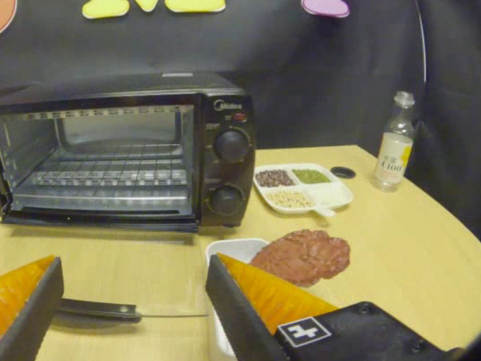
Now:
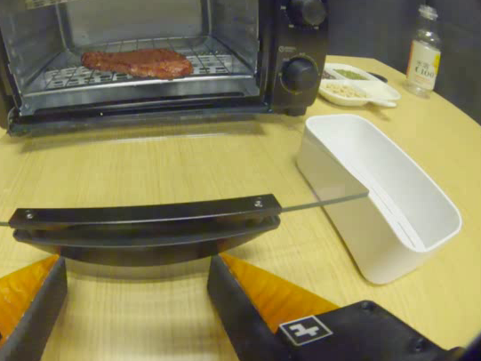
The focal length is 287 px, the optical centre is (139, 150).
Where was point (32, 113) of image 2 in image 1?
[20, 209]
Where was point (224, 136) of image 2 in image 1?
[159, 243]
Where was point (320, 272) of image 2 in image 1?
[183, 354]
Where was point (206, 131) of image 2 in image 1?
[147, 237]
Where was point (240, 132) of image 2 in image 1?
[174, 241]
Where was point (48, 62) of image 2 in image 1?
[40, 162]
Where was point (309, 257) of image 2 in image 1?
[179, 343]
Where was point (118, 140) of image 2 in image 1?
[80, 237]
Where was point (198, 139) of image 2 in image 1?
[138, 244]
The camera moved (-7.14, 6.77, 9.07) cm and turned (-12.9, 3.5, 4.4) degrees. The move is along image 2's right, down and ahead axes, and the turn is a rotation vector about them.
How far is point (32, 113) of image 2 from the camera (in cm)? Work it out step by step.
Same point in image 1: (20, 209)
Lens distortion: too large to triangulate
Depth by eye ≈ 27.0 cm
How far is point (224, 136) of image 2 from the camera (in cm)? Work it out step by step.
Same point in image 1: (159, 243)
Lens distortion: too large to triangulate
Depth by eye ≈ 26.7 cm
